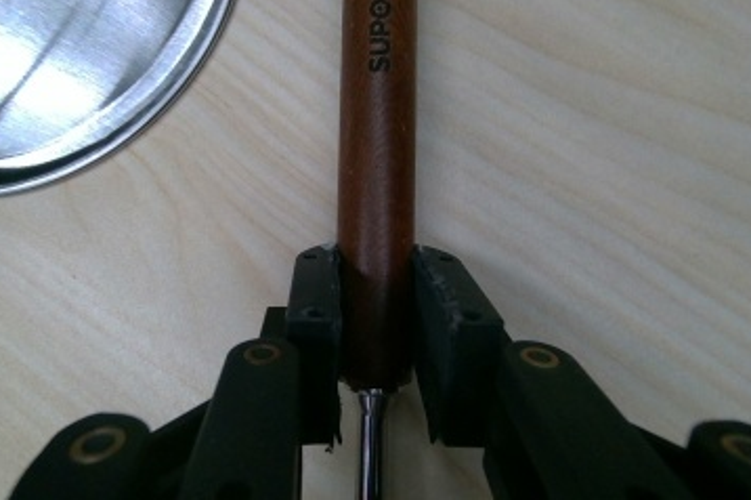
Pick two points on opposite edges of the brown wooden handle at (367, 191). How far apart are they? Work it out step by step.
Actual span ≈ 1.4 cm
Endpoints: (338, 191), (412, 192)
Span in the image = √((412 − 338)² + (192 − 191)²) = 74 px
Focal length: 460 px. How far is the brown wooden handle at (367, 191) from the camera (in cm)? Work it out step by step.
Depth = focal length × actual span ÷ span in the image = 460 × 1.4 ÷ 74 = 8.7 cm
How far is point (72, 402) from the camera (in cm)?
11.8
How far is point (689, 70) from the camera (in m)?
0.113
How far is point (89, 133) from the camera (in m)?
0.124
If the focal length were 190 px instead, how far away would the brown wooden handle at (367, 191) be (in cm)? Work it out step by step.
Depth = focal length × actual span ÷ span in the image = 190 × 1.4 ÷ 74 = 3.6 cm
